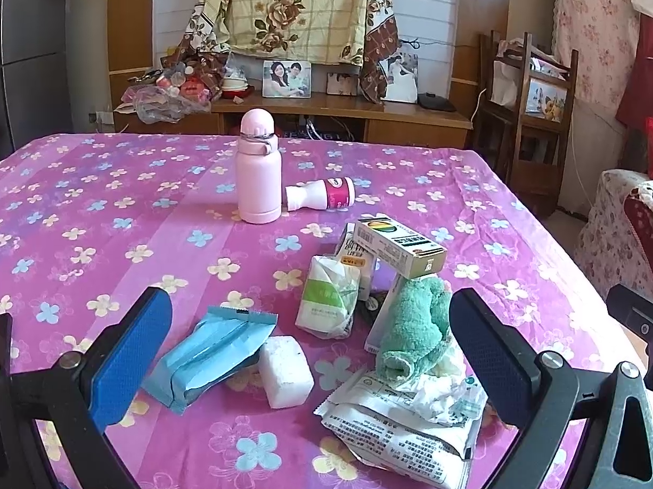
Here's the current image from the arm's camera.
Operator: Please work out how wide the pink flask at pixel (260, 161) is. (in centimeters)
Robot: roughly 6.4 cm
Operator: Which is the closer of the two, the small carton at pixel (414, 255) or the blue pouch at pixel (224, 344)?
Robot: Should be the blue pouch.
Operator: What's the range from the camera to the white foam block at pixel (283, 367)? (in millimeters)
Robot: The depth is 227 mm.
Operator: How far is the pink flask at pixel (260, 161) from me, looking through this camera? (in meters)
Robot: Somewhere near 0.447 m.
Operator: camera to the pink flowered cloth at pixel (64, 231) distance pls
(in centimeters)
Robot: It's roughly 43.0 cm from the lens.
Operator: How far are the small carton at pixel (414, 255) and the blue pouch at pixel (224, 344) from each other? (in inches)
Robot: My estimate is 7.4 in.
